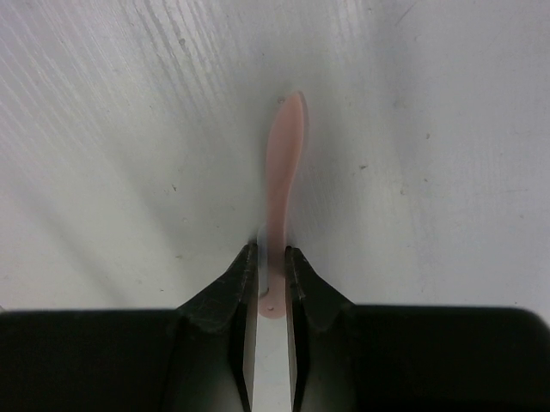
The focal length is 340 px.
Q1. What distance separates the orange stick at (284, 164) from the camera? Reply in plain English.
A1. Looking through the camera, the orange stick at (284, 164) is about 12.4 centimeters away.

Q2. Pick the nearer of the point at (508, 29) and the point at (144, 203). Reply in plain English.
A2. Looking at the point at (508, 29) and the point at (144, 203), what sits nearer the lens is the point at (508, 29).

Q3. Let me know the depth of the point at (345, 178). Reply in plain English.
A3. In this image, the depth of the point at (345, 178) is roughly 12.8 centimeters.

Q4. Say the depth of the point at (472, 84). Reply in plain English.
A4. As far as I can tell, the point at (472, 84) is 10.8 centimeters from the camera.

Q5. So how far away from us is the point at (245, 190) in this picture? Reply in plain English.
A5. Looking through the camera, the point at (245, 190) is about 13.1 centimeters away.

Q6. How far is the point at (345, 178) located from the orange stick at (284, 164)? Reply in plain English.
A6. A string stretched from the point at (345, 178) to the orange stick at (284, 164) would measure 2.4 centimeters.

